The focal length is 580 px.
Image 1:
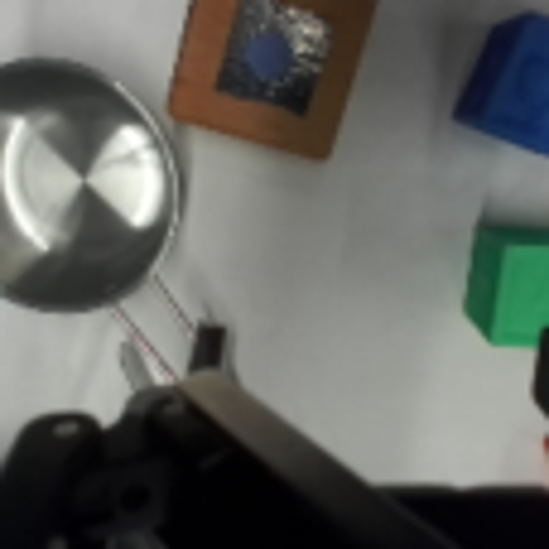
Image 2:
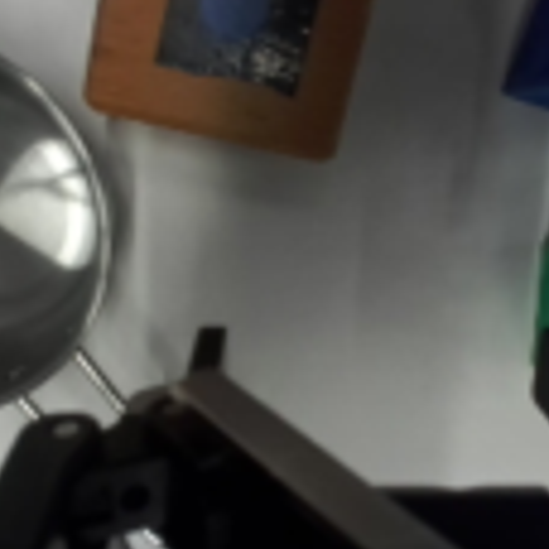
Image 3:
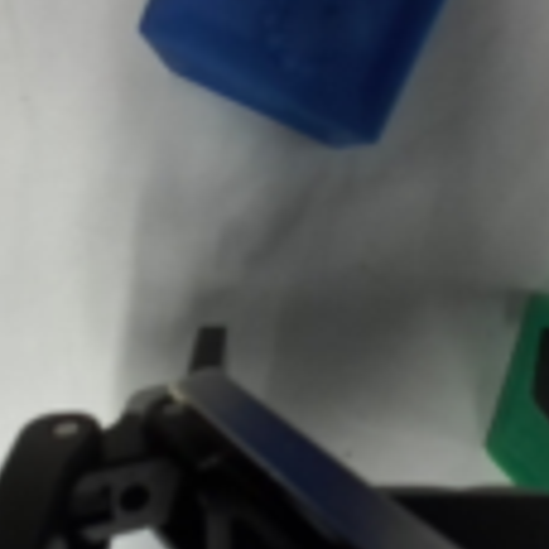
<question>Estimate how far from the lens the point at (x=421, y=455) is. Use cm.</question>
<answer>Somewhere near 18.8 cm.</answer>
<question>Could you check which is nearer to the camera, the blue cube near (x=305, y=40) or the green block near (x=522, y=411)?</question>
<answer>The nearer one is the blue cube.</answer>
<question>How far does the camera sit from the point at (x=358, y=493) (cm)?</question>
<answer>Somewhere near 7.9 cm.</answer>
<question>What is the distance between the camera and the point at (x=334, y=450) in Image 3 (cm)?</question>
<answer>Approximately 18.6 cm.</answer>
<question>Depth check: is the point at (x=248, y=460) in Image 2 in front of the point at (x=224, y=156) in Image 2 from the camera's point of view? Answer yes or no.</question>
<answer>Yes</answer>
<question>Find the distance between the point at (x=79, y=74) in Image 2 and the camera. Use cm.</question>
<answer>23.3 cm or so.</answer>
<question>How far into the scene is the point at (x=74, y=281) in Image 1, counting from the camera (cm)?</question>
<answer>About 34.5 cm.</answer>
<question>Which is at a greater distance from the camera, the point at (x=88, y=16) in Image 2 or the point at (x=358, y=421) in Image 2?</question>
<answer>The point at (x=358, y=421) in Image 2 is the more distant one.</answer>
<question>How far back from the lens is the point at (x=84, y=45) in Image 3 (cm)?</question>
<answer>The depth is 16.4 cm.</answer>
